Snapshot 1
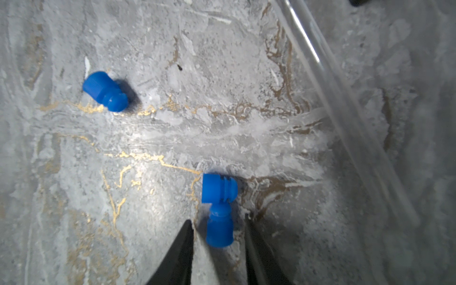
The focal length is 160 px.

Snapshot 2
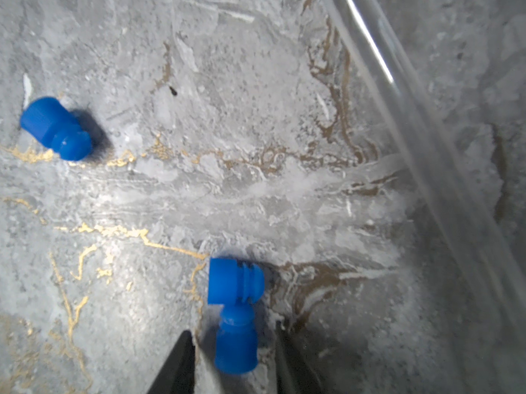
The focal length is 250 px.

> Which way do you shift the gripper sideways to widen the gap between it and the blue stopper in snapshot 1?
right
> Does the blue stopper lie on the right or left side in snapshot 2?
left
